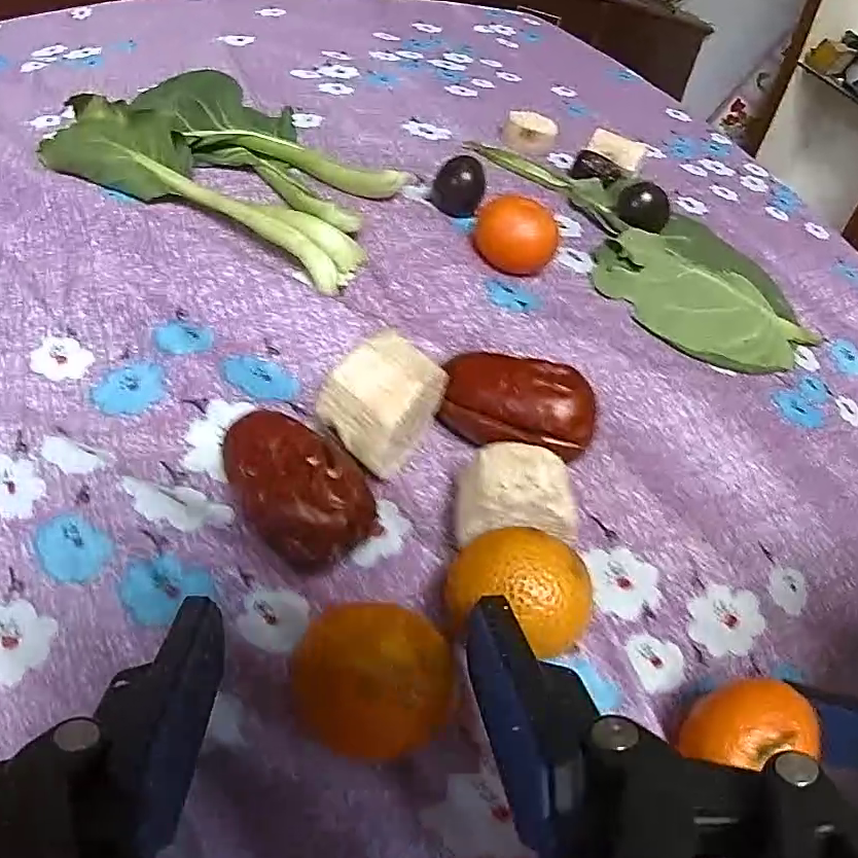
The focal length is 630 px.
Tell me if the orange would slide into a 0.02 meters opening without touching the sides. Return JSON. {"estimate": false}
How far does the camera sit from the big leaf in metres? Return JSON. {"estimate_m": 0.241}
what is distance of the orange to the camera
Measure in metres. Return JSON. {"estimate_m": 0.112}
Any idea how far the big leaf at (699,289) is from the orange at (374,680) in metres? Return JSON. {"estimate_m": 0.227}
